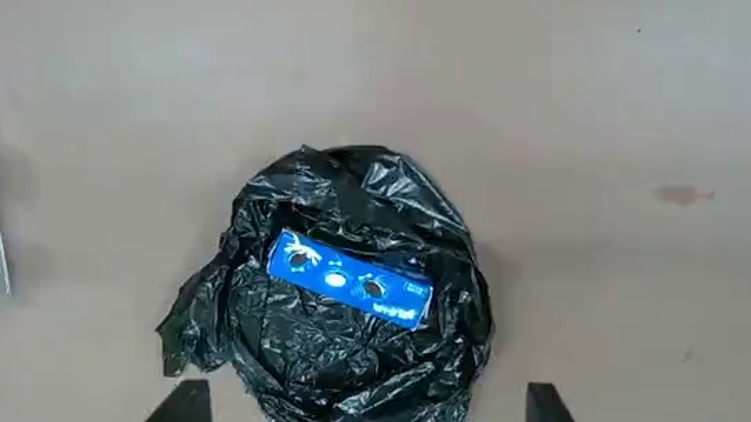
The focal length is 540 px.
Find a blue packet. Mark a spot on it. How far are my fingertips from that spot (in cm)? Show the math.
Where the fingertips would meet: at (371, 390), depth ≈ 15.6 cm
Blue packet: at (351, 279), depth ≈ 58.0 cm
Ahead = object depth - fingertip depth = 58.0 - 15.6 = 42.4 cm
Right of the fingertips ≈ -4.4 cm
Down from the fingertips ≈ 1.6 cm
Total distance = sqrt(ahead^2 + right^2 + down^2) = sqrt(42.4^2 + (-4.4)^2 + 1.6^2) = 42.7 cm
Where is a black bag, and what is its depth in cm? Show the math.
Location: (356, 397)
Edge pixels: (224, 232), (481, 371)
Span in pixels = sqrt((481 - 224)^2 + (371 - 232)^2) = 292 px
Actual span ≈ 33.4 cm
Distance from the camera = focal length * actual span / span in pixels = 540 * 33.4 / 292 = 61.8 cm
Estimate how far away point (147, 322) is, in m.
0.661
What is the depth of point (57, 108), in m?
0.608
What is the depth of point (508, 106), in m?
0.603
